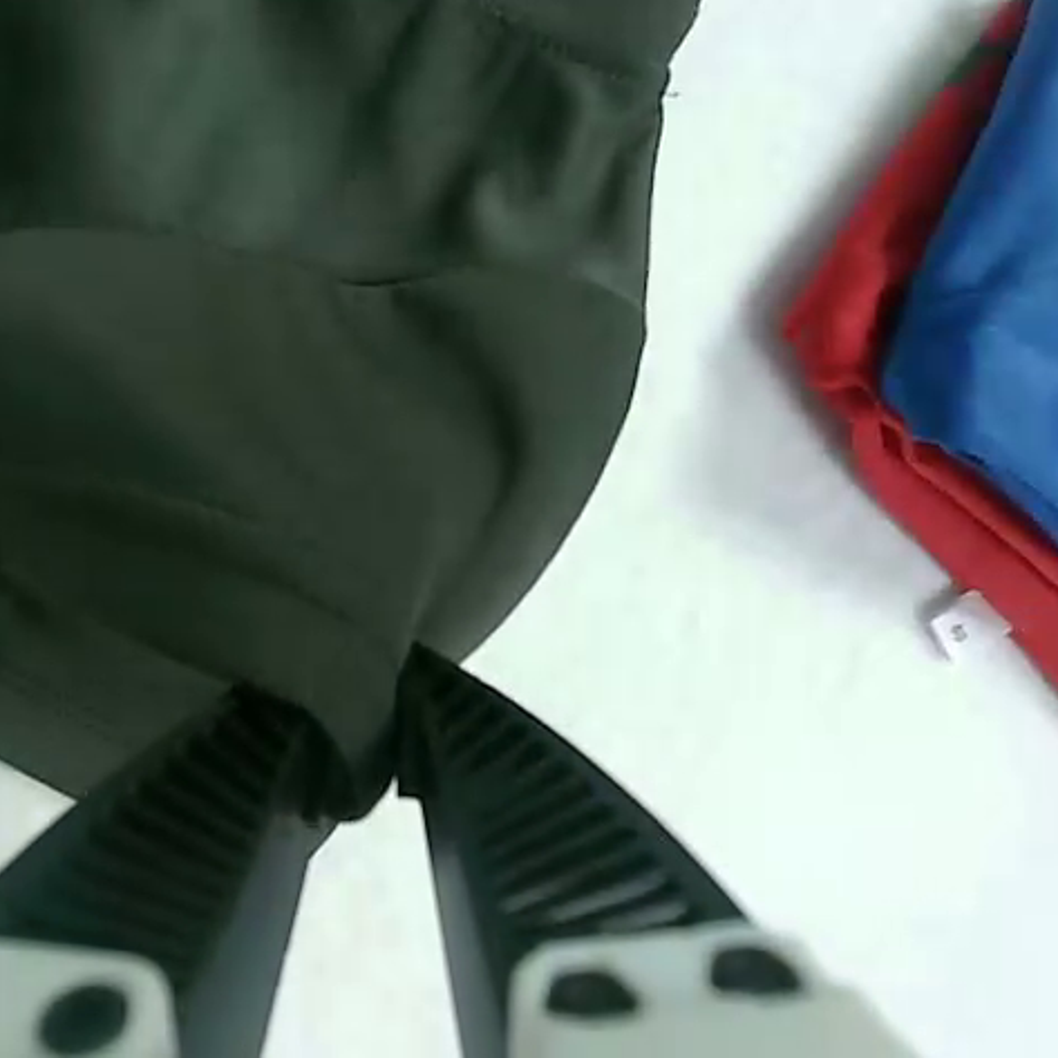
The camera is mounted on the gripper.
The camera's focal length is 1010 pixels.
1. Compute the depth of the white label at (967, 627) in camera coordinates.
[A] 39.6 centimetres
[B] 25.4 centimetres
B
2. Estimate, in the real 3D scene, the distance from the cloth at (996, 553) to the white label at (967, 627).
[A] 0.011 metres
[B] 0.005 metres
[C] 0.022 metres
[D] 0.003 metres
C
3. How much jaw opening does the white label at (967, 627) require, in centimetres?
1.6 centimetres.
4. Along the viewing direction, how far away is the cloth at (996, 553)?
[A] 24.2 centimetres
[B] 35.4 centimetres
A
